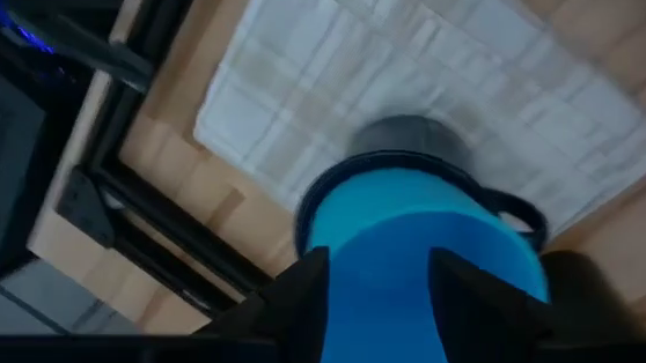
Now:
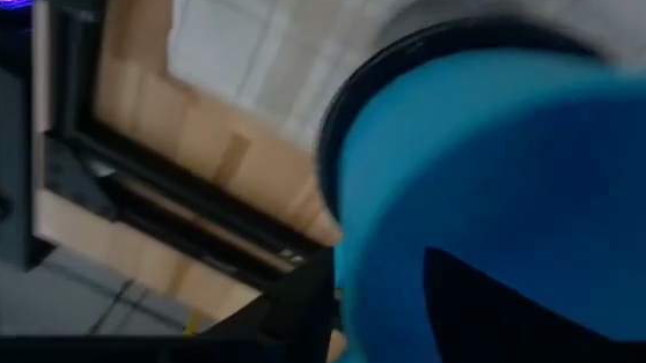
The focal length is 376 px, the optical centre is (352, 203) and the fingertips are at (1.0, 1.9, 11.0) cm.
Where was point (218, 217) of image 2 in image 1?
[203, 256]
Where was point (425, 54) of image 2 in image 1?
[385, 163]
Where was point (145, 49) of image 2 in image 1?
[175, 115]
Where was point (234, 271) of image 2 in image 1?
[206, 307]
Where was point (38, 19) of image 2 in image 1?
[96, 85]
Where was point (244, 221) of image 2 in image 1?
[225, 262]
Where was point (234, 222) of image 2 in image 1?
[216, 262]
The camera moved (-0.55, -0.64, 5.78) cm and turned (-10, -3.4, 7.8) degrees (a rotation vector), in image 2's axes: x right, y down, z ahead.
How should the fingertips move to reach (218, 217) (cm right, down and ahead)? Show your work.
Match in image 1: (203, 256)
Lens distortion: small
Without the rotation = (203, 256) rotated by (10, 3.4, -7.8) degrees = (234, 207)
Shift in x = 234 - 218 = 16 px
Pixels from centre = 234 - 352 = -118 px
Depth = (focal length × move right - pixels from centre × move ahead) / shift = (376 × (-0.55) - (-118) × 5.78) / 16 = (-206.8 - (-682.04)) / 16 = 475.24 / 16 = 29.7 cm
Right of the camera = (x - centre x) × depth / focal length = (218 - 352) × 29.7 / 376 = -10.6 cm
Down from the camera = (y - centre y) × depth / focal length = (217 - 203) × 29.7 / 376 = 1.1 cm
Offset = (right, down, depth) - fingertips = (-10.6, 1.1, 29.7) - (1.0, 1.9, 11.0) = (-11.6, -0.8, 18.7) cm
Would closing now pinch that exact spot? no
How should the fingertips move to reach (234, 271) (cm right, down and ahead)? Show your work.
Match in image 1: (206, 307)
Lens distortion: small, but the shift is too small to rely on once the turn is undone
Depth by eye ≈ 32.3 cm
Right of the camera = (x - centre x) × depth / focal length = (234 - 352) × 32.3 / 376 = -10.1 cm
Down from the camera = (y - centre y) × depth / focal length = (271 - 203) × 32.3 / 376 = 5.8 cm
Offset = (right, down, depth) - fingertips = (-10.1, 5.8, 32.3) - (1.0, 1.9, 11.0) = (-11.1, 3.9, 21.3) cm
Would closing now pinch that exact spot? no
